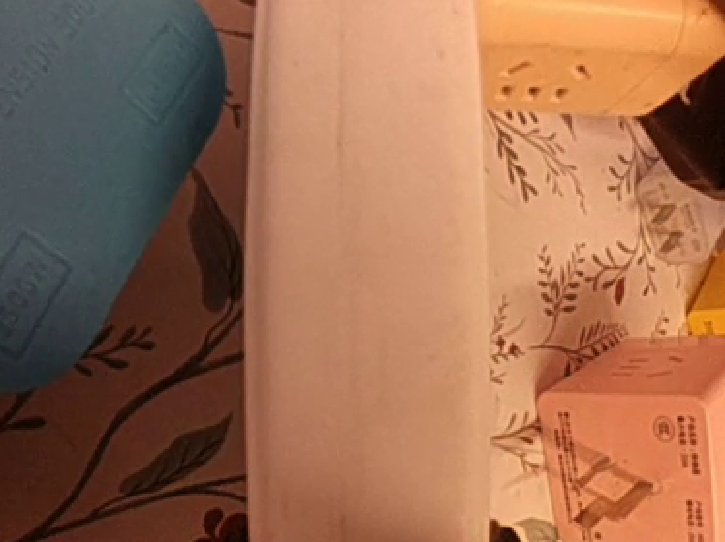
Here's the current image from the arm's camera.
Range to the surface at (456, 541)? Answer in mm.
Approx. 74 mm.

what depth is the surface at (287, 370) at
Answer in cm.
Approx. 7.4 cm.

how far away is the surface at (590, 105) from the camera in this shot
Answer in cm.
Approx. 14.3 cm.

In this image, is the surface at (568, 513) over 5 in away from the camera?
Yes.

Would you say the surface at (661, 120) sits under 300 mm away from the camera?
Yes.

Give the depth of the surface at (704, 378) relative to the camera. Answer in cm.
Approx. 17.2 cm.

